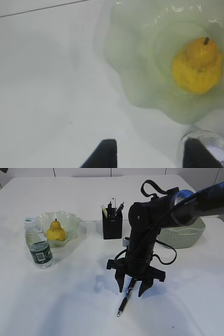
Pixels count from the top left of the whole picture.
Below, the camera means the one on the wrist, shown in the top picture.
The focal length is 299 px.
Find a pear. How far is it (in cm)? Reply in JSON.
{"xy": [197, 65], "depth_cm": 36.8}
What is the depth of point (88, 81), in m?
0.46
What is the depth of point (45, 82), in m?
0.46
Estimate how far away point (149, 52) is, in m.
0.45
